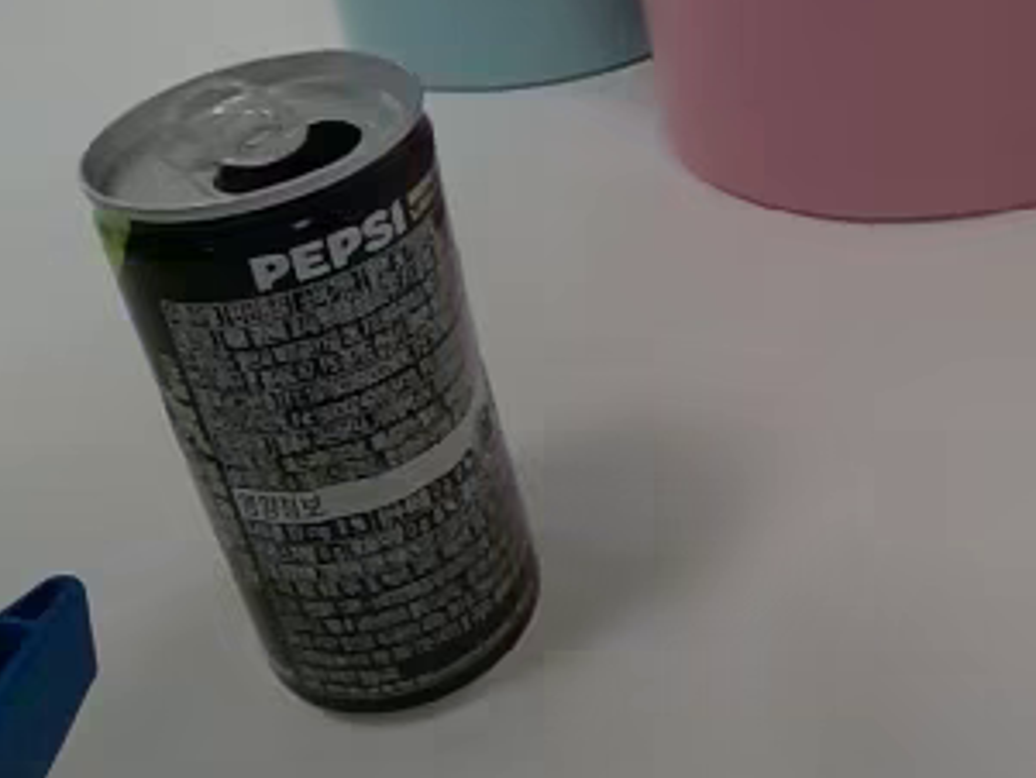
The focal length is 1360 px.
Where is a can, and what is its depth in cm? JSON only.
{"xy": [325, 401], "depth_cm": 19.9}
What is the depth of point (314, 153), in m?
0.199
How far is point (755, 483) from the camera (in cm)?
26.9
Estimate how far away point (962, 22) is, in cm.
31.6
